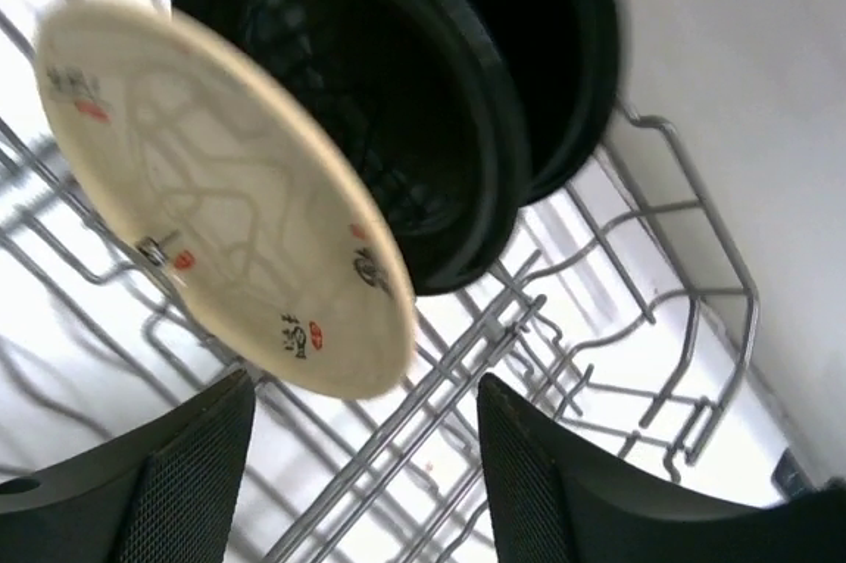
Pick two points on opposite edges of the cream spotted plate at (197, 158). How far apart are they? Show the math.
True size: about 13.6 cm
Edges: (54, 12), (403, 372)
Size in the image = sqrt((403 - 54)^2 + (372 - 12)^2) = 501 px
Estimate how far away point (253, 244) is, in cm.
20.4
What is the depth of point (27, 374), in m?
0.23
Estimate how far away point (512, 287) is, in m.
0.33
